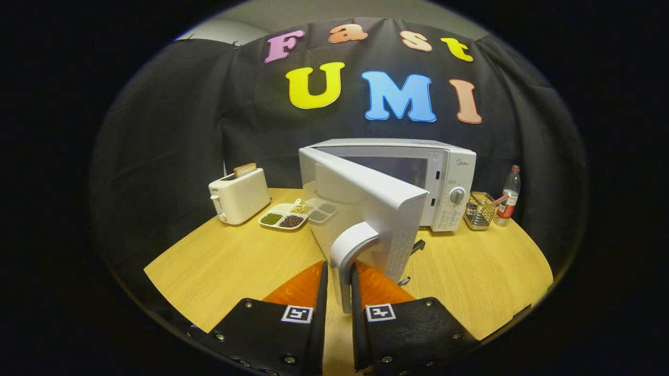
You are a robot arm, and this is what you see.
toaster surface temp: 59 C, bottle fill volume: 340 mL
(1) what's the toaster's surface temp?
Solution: The toaster's surface temp is 59 C.
(2) what is distance of the wooden table at (230, 267) to the camera
[inches] Just the number.
Solution: 12.5
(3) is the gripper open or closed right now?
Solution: mostly closed, on a handle
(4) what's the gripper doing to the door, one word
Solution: Opening
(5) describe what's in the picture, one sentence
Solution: A two-fingered gripper holds the handle of a white microwave's open door on a wooden table, with a toaster, a divided food tray and a bottle nearby and colorful letters reading "Fast UMI" on a black curtain behind.
(6) Compute the depth of the surface at (383, 192) in camera coordinates. [inches] Just the number.
Solution: 4.5
